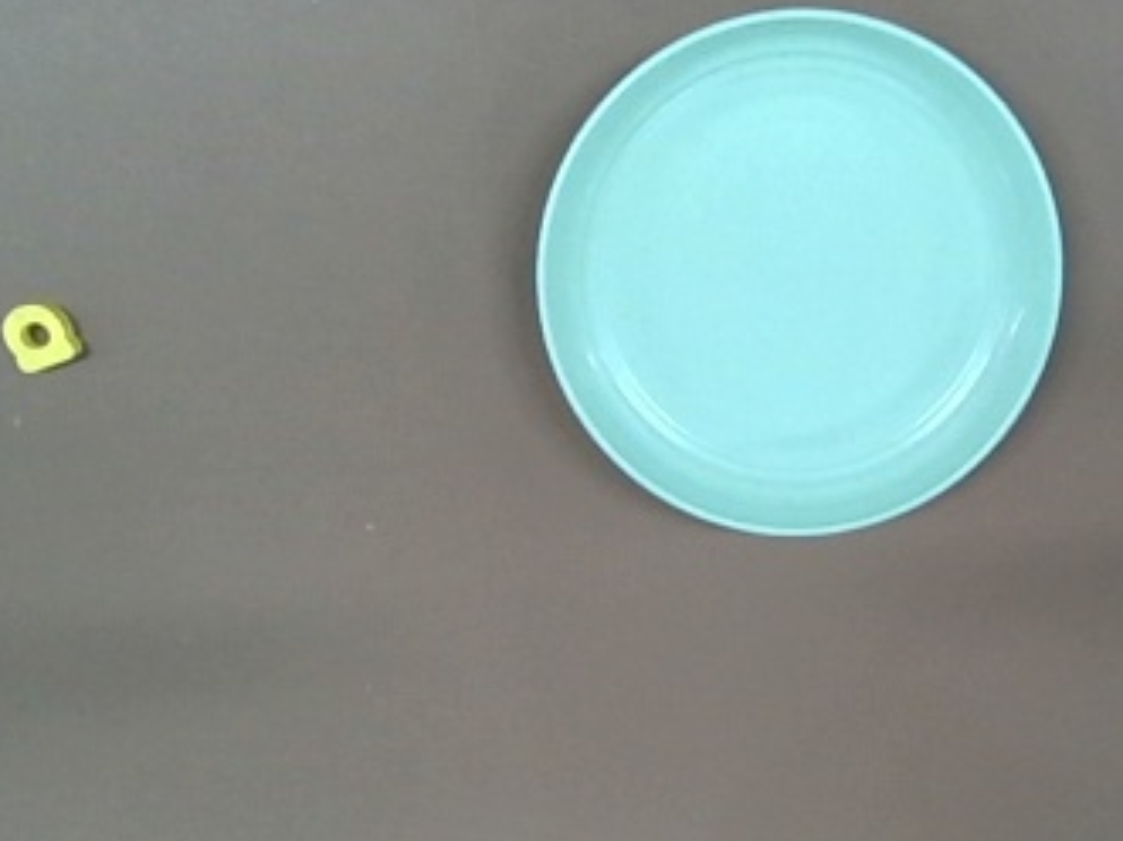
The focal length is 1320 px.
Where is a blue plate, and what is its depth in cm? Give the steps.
Pixel: (802, 242)
Edge pixels: (537, 272), (1060, 272)
Span in pixels = 1060 - 537 = 523 px
Actual span ≈ 19.8 cm
Distance from the camera = focal length × actual span / span in pixels = 1320 × 19.8 / 523 = 50.0 cm
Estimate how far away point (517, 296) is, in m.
0.52
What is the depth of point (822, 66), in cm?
48.4
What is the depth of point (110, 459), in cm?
54.1
